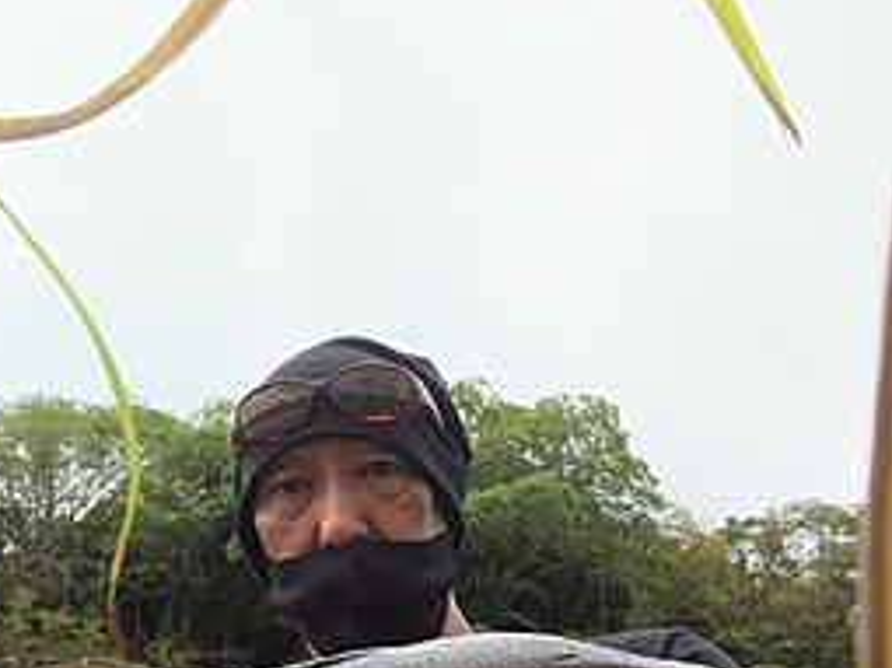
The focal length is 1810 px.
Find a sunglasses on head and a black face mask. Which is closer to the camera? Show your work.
Sunglasses on head: at (341, 389), depth: about 146.5 cm
Black face mask: at (365, 592), depth: about 132.7 cm
Depths: 132.7 < 146.5
Closer: black face mask
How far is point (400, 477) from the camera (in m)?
1.43
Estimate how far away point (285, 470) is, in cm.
145.5
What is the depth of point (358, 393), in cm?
146.0
